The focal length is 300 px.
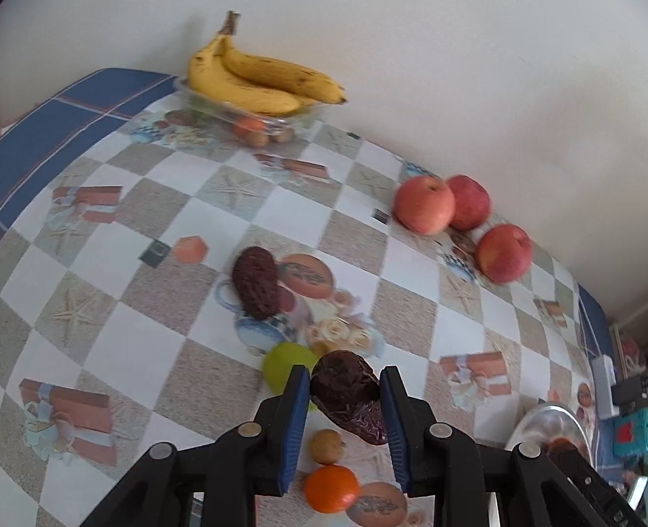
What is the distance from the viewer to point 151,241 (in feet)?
0.755

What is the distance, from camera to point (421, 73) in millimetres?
341

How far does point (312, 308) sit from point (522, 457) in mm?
205

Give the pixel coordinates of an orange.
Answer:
(331, 487)

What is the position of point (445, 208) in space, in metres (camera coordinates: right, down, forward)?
(0.136, -0.065, 0.313)

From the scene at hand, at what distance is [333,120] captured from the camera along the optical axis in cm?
42.9

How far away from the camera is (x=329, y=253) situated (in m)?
0.282

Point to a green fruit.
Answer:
(283, 364)

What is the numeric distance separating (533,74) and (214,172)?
43.6cm

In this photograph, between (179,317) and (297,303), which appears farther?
(297,303)

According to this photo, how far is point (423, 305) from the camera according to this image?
0.280 meters

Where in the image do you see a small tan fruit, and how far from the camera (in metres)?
(326, 446), 0.167 metres

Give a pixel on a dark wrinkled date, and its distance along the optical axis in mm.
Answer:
(348, 396), 112 mm

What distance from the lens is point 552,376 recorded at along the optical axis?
283 mm

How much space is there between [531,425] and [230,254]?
0.355 metres

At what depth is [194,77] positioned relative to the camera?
11.58 inches

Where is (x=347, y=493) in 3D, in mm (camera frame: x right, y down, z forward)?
(13, 142, 145)

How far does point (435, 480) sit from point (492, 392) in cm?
25.7

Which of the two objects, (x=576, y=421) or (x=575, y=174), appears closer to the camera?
(x=576, y=421)

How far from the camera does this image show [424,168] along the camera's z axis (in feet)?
1.462

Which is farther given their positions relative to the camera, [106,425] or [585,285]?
[585,285]
